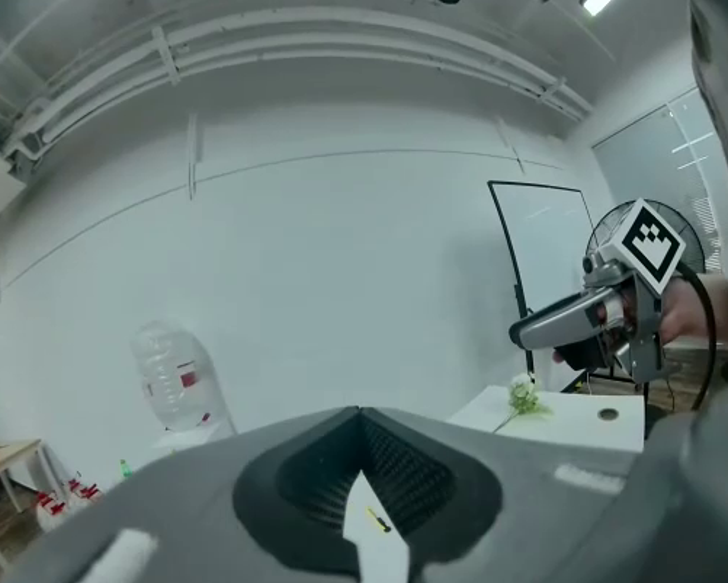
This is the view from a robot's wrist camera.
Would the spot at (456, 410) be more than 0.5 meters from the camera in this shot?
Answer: yep
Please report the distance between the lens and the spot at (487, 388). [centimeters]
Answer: roughly 82.4 centimeters
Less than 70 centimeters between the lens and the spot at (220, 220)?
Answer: nope
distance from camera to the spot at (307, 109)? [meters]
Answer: roughly 1.178 meters
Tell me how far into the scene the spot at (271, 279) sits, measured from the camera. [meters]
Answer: roughly 1.019 meters
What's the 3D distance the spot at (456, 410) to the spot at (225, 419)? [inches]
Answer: roughly 50.3 inches
